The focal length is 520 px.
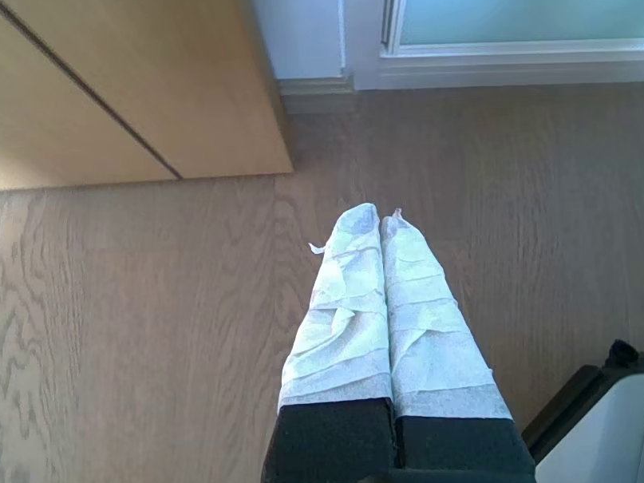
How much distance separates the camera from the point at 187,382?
707 millimetres

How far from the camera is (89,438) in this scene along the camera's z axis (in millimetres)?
697

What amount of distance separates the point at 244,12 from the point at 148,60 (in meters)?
0.10

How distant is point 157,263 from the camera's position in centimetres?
74.1

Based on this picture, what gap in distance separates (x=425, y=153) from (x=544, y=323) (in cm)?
29.3

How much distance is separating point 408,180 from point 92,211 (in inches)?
18.22

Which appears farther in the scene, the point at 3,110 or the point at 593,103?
the point at 593,103

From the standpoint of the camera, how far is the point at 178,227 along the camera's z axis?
0.75 m

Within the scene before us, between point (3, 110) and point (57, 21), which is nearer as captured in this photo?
point (57, 21)

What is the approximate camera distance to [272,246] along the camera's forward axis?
74.6 centimetres

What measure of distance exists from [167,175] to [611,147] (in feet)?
2.10

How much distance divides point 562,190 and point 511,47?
21.4 cm

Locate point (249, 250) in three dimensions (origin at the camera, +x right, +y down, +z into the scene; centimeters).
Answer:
(-10.3, 1.3, 74.5)

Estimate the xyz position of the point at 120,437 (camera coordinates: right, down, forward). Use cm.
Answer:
(-27.1, 26.3, 69.6)

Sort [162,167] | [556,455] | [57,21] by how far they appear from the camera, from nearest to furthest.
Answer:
1. [57,21]
2. [556,455]
3. [162,167]

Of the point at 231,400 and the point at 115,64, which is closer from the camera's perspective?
the point at 115,64

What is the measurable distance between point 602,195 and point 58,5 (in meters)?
0.71

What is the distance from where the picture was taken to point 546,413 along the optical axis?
61.3 centimetres

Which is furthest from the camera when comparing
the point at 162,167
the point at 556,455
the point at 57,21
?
the point at 162,167

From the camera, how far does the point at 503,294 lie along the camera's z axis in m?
0.72

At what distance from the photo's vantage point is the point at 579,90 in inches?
30.56

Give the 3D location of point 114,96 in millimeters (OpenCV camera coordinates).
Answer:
(-196, -136, 493)

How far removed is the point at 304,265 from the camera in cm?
73.9
